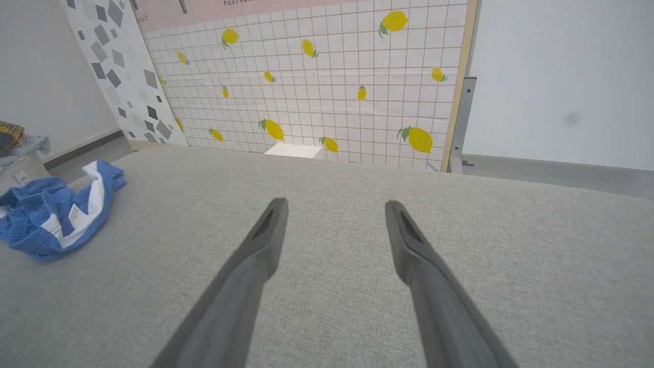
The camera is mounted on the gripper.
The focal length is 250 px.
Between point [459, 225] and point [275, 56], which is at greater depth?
Point [275, 56].

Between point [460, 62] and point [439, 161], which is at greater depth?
Point [439, 161].

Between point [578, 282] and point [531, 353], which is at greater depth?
Point [578, 282].

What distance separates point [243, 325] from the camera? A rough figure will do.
7 cm.

